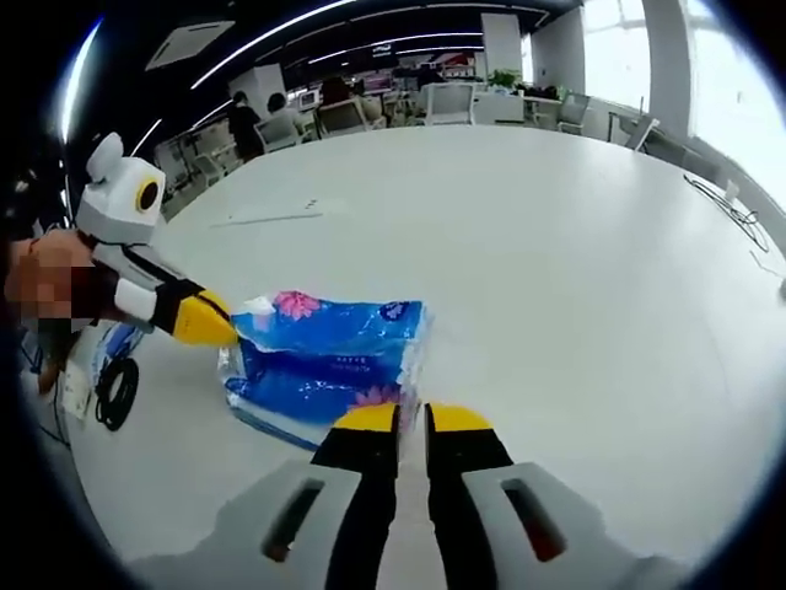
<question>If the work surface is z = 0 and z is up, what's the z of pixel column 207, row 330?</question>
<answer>5.0 cm</answer>
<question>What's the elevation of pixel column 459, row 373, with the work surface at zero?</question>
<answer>0.0 cm</answer>
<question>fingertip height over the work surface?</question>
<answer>1.5 cm</answer>
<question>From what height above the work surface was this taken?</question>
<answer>14.5 cm</answer>
